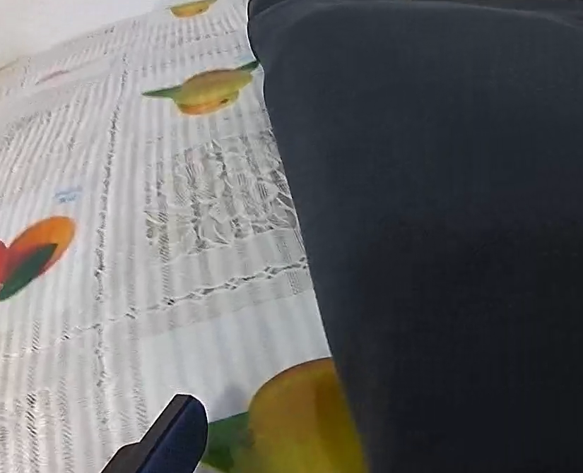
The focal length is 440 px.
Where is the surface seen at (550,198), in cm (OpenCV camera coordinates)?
(6.5, -1.1, 9.5)

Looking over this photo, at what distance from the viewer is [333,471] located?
102 mm

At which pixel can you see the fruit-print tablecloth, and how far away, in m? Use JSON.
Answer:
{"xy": [110, 228], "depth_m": 0.184}

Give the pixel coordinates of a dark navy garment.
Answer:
(555, 270)

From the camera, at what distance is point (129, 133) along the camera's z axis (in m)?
0.241

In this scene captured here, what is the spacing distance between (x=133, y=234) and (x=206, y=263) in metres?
0.042

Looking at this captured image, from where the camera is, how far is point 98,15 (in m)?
0.413

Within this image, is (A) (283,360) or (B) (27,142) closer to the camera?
(A) (283,360)

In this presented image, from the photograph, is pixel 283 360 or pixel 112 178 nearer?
pixel 283 360

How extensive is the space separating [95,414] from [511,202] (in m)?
0.137

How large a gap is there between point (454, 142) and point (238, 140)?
13.4cm

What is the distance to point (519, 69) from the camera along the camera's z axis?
4.86 inches

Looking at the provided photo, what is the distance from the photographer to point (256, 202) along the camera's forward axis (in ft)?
0.604

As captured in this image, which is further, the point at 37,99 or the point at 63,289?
the point at 37,99

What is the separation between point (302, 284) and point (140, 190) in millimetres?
100

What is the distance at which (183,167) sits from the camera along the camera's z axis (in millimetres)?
208

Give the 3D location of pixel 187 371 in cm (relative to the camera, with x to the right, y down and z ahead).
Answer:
(-3.4, 4.2, 13.0)

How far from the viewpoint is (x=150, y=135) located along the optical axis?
0.235m

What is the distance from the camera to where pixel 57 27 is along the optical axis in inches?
15.90
